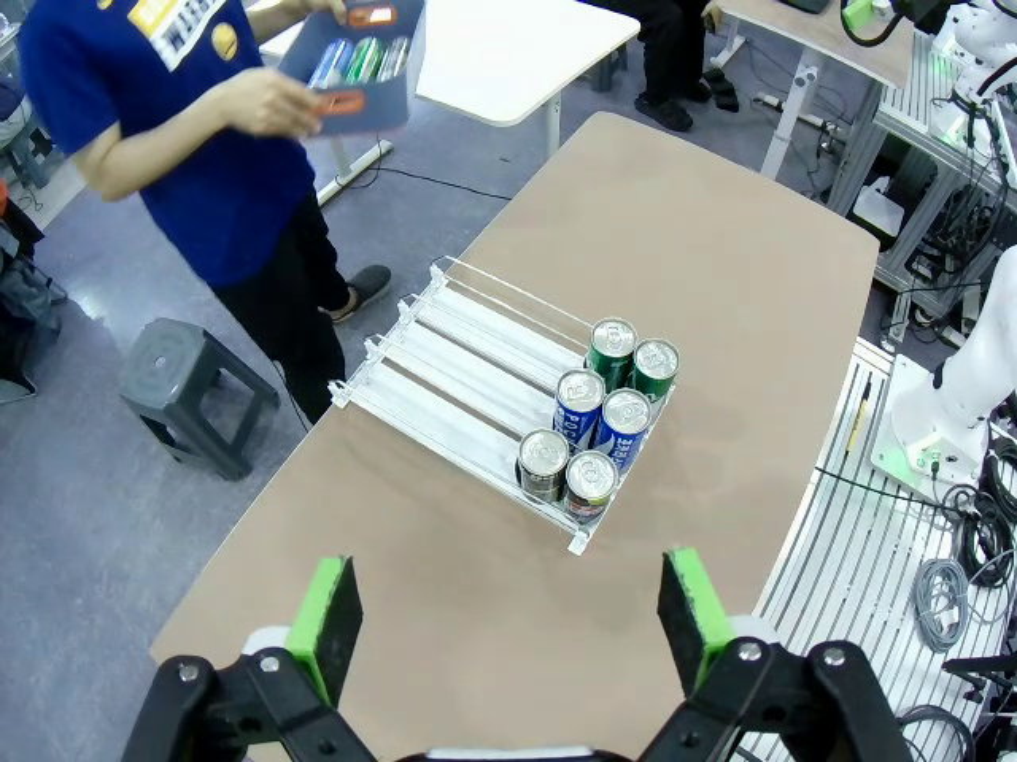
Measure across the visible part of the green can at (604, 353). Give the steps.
True size ≈ 4.8 cm
Opposite edges: (587, 350), (631, 359)
Size in the image = √((631 - 587)² + (359 - 350)²) = 45 px
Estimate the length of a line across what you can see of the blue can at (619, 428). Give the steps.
True size ≈ 4.7 cm
Opposite edges: (599, 422), (642, 436)
Size in the image = √((642 - 599)² + (436 - 422)²) = 45 px
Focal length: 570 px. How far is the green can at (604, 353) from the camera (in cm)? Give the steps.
Depth = focal length · true size / size in the image = 570 · 4.8 / 45 = 60.8 cm
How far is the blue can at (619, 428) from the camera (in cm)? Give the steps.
Depth = focal length · true size / size in the image = 570 · 4.7 / 45 = 59.5 cm
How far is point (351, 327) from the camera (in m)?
1.906
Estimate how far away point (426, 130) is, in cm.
237.4
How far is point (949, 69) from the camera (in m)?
1.487
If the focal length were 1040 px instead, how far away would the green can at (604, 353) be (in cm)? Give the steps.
Depth = focal length · true size / size in the image = 1040 · 4.8 / 45 = 110.9 cm
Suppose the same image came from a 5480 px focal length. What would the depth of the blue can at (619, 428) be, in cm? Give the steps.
Depth = focal length · true size / size in the image = 5480 · 4.7 / 45 = 572.4 cm
